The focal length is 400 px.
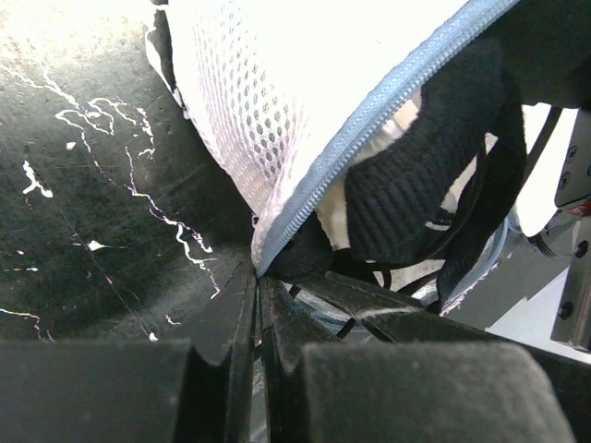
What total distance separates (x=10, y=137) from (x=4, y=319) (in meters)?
0.074

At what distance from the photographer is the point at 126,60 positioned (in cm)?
15.4

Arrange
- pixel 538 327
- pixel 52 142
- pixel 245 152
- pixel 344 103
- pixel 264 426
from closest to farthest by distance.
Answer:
pixel 344 103, pixel 245 152, pixel 52 142, pixel 264 426, pixel 538 327

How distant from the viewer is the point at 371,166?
0.106 metres

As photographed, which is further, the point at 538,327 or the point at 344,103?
the point at 538,327

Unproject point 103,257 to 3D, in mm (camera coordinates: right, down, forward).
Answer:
(-84, 15, 168)

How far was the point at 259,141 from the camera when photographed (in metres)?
0.115

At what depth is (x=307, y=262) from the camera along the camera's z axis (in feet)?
0.410

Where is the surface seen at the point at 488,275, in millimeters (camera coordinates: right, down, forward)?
(148, 41, 317)

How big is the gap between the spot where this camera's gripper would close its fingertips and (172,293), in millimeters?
62

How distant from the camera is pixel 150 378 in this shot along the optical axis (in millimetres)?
31

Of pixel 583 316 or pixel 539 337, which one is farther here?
pixel 539 337

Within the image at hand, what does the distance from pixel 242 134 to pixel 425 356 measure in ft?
0.320

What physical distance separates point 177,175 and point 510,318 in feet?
1.021

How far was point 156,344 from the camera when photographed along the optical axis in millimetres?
33

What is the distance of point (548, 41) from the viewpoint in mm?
122

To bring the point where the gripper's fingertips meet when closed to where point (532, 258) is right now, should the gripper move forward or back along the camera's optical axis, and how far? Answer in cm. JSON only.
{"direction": "forward", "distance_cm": 19.3}

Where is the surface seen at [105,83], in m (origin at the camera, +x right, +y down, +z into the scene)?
(-0.075, -0.055, 0.152)

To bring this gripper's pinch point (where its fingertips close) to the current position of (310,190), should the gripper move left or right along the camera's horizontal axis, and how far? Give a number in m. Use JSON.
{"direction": "right", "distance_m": 0.018}

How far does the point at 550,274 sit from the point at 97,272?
1.211ft

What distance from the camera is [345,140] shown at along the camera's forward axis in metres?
0.087

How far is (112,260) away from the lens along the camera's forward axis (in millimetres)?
170

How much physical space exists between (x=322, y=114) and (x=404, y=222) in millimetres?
40

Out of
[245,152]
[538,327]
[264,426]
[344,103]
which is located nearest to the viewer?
[344,103]

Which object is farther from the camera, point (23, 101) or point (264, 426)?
point (264, 426)

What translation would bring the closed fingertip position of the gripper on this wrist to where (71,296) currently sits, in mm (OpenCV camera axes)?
(-83, 13, 16)

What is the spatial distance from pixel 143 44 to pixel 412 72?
119 millimetres
